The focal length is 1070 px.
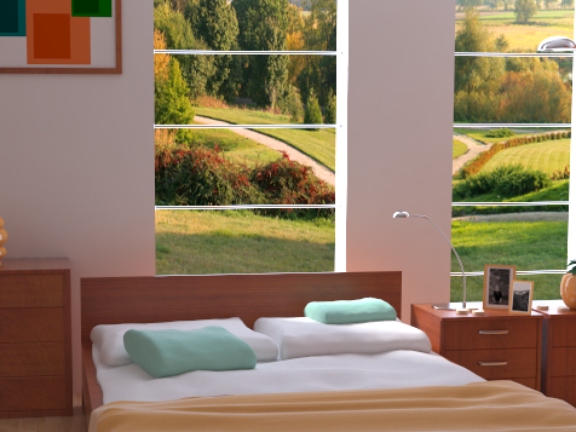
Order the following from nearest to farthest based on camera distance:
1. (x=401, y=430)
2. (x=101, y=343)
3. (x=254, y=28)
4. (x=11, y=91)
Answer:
(x=401, y=430) < (x=101, y=343) < (x=11, y=91) < (x=254, y=28)

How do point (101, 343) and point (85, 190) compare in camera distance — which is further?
point (85, 190)

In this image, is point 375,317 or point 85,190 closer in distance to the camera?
point 375,317

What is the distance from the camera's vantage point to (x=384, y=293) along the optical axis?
15.8ft

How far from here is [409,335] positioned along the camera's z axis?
4.28m

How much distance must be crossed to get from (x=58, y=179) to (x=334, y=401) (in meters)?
1.94

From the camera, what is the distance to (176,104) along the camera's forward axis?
6.89 m

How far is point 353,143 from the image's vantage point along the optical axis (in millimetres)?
5011

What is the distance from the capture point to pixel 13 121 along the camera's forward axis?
4.66m

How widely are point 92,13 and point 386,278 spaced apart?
69.1 inches

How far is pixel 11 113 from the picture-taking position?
4.66 metres

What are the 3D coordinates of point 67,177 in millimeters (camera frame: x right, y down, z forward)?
(-985, -173, 4731)

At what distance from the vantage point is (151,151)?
189 inches

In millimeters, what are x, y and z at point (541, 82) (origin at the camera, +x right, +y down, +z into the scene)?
(1620, -853, 7072)

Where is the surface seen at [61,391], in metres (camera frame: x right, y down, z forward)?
(-0.94, 0.73, 4.39)

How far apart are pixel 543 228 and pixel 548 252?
0.53ft

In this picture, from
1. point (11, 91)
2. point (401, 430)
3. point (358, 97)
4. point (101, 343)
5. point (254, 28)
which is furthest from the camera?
point (254, 28)

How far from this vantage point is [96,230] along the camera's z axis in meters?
4.78

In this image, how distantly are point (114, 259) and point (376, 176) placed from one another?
1.28 m

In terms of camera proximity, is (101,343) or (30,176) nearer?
(101,343)

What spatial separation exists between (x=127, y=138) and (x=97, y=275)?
2.07 feet

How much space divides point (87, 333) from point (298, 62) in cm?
305

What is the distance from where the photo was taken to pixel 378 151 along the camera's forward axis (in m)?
5.04
